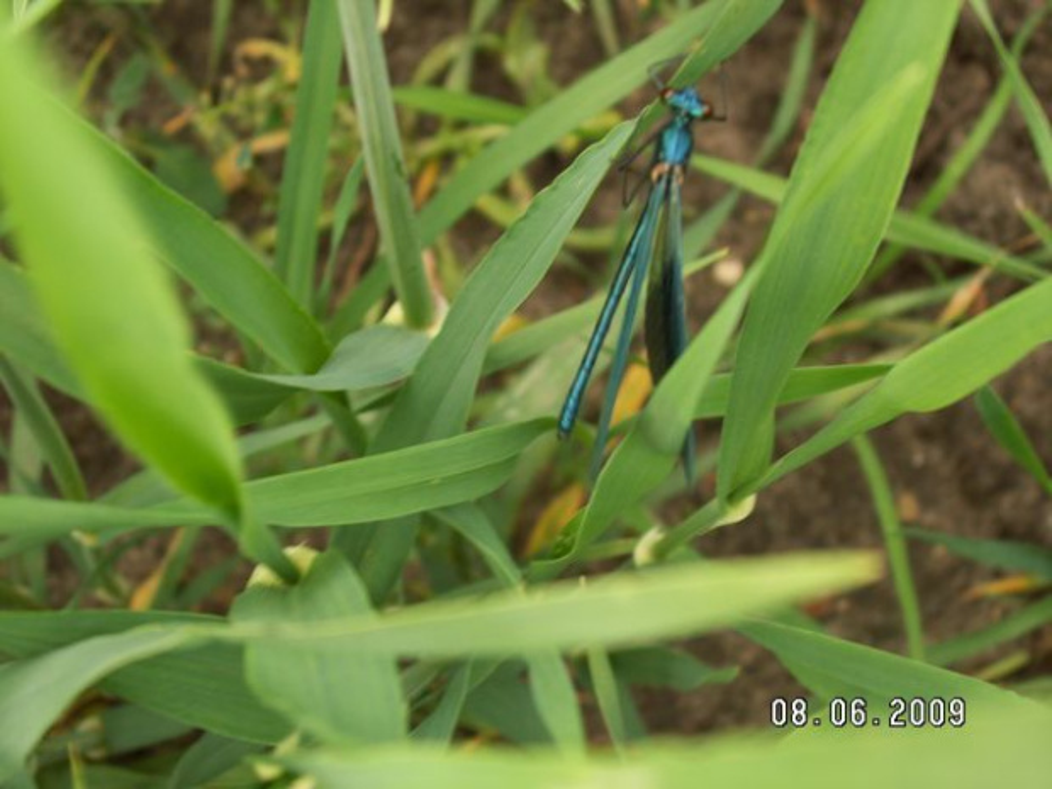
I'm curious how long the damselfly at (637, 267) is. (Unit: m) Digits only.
0.050
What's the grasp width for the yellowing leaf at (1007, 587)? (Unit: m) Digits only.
0.003
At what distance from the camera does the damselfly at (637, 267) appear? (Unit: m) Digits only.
0.204
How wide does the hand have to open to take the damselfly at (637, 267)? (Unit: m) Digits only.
0.008
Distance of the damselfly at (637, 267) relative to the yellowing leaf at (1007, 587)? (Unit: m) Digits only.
0.127
